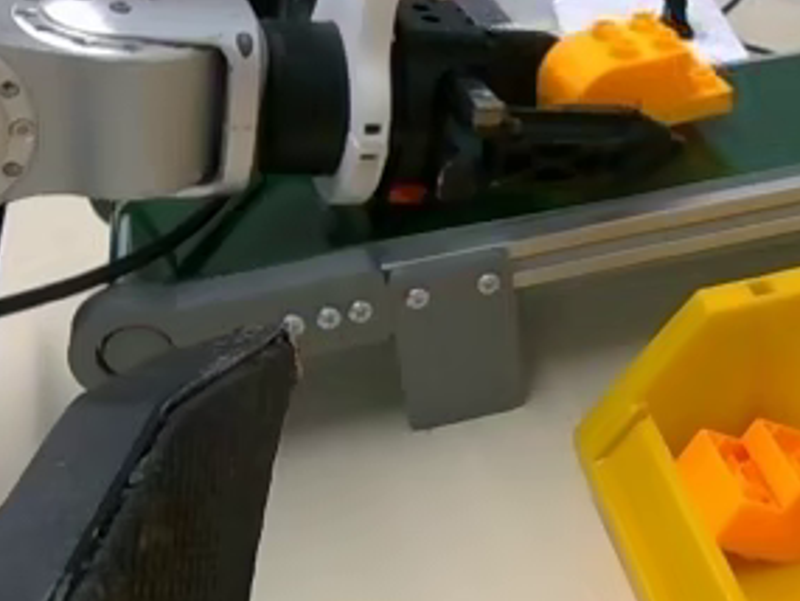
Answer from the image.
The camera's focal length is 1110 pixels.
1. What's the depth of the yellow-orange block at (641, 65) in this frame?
0.375 metres
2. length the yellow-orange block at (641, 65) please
0.061 metres
